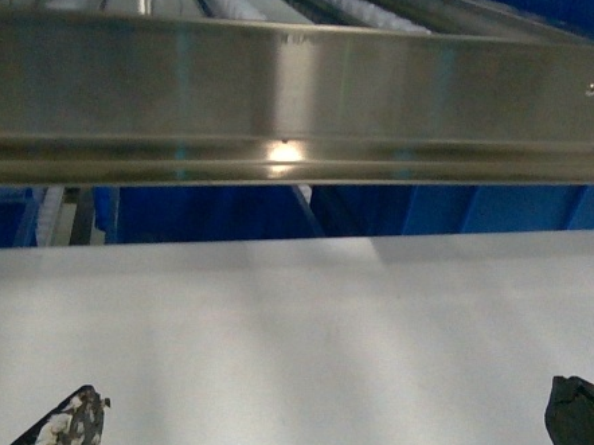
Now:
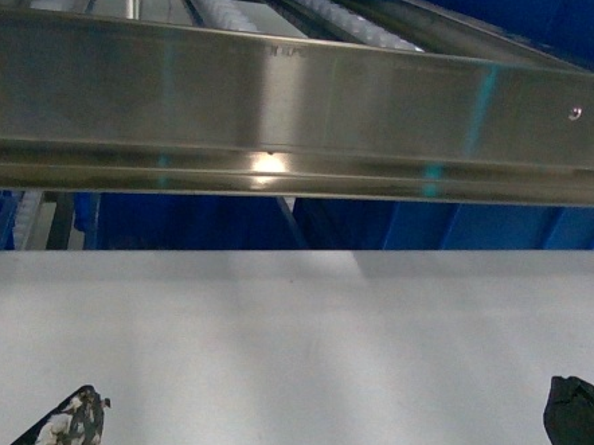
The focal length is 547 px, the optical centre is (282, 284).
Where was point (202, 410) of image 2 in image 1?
[224, 398]
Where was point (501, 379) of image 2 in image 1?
[524, 361]
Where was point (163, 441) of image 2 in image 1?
[187, 429]
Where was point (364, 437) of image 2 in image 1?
[387, 421]
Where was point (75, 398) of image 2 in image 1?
on the gripper
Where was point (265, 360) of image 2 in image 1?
[285, 348]
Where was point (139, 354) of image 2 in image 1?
[161, 344]
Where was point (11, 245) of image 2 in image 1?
[34, 242]
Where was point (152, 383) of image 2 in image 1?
[175, 373]
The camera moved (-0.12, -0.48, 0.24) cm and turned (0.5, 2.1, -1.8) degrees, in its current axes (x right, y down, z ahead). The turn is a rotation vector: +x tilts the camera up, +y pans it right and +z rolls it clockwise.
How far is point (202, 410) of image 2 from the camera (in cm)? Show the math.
Match in image 1: (224, 398)
Lens distortion: small
Without the rotation = (224, 398) rotated by (-0.5, -2.1, 1.8) degrees = (200, 401)
Disparity in y = 401 - 410 = -9 px, too small to triangulate
Depth by eye ≈ 32.7 cm
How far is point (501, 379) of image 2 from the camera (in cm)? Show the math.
Match in image 1: (524, 361)
Lens distortion: small
Without the rotation = (524, 361) rotated by (-0.5, -2.1, 1.8) degrees = (498, 372)
Disparity in y = 372 - 379 = -7 px, too small to triangulate
Depth by eye ≈ 38.6 cm
